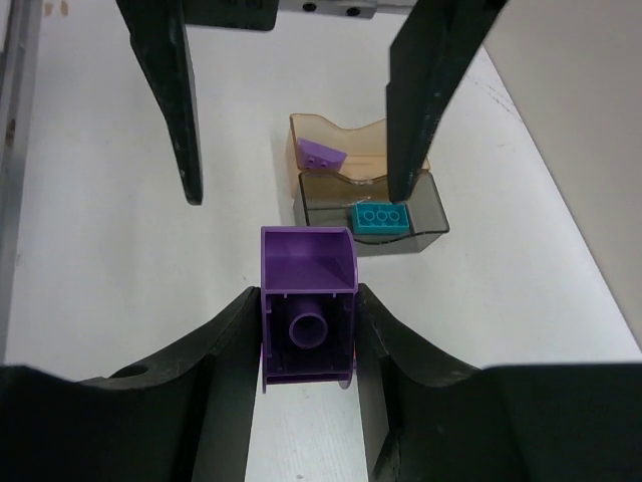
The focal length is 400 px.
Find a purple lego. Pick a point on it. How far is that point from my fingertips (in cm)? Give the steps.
Where the fingertips would meet: at (308, 295), depth ≈ 14.9 cm
Purple lego: at (308, 263), depth ≈ 14.5 cm
Ahead = object depth - fingertip depth = 14.5 - 14.9 = -0.4 cm
Right of the fingertips ≈ 0.0 cm
Down from the fingertips ≈ -1.2 cm
Total distance = √(ahead² + right² + down²) = √((-0.4)² + 0.0² + (-1.2)²) = 1.3 cm
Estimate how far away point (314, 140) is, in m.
0.482
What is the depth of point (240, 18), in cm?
16.7
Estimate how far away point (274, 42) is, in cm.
59.2
